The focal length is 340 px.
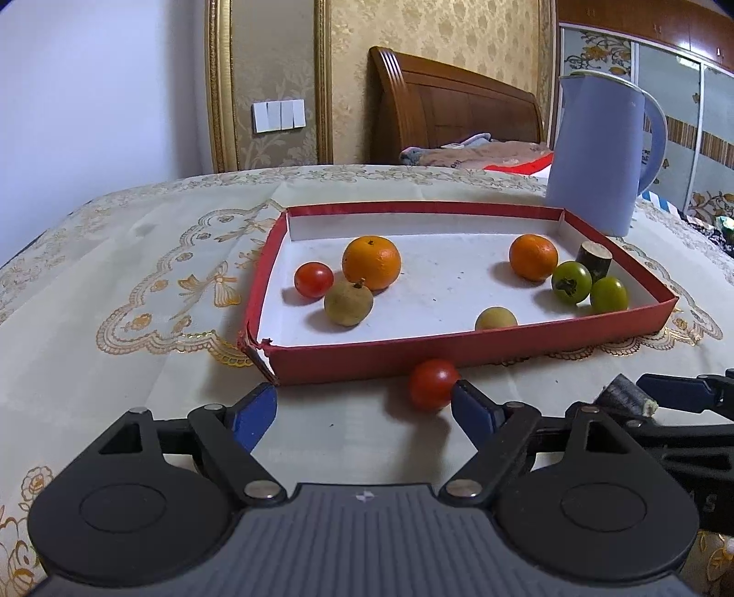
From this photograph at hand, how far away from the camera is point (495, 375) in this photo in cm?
18.5

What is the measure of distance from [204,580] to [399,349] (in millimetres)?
136

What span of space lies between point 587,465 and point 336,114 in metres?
1.22

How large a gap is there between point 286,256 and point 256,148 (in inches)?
29.52

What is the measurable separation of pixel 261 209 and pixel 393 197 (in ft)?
0.58

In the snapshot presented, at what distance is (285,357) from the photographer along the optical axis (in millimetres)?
156

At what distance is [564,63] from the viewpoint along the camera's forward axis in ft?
7.88

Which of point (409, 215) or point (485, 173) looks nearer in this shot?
point (409, 215)

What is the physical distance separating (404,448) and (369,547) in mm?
108

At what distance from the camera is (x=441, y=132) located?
1.31 m

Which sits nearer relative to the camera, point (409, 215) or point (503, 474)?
point (503, 474)

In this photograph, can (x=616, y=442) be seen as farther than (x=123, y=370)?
No

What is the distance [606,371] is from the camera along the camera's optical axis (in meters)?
0.18

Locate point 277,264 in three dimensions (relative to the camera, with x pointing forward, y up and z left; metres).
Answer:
(0.259, 0.032, 0.067)

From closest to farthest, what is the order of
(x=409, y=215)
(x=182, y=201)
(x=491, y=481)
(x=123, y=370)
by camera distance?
(x=491, y=481)
(x=123, y=370)
(x=409, y=215)
(x=182, y=201)

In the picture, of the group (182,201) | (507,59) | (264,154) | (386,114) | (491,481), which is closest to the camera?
(491,481)

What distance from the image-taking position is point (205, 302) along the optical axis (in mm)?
234

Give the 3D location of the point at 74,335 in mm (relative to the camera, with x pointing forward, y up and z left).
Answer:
(203, -24, 233)

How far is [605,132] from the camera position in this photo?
334 millimetres

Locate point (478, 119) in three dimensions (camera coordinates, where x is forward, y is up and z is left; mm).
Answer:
(1498, 946, -583)

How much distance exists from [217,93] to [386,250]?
0.79 m

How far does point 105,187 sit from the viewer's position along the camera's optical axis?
0.67m

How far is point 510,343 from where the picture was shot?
0.18m
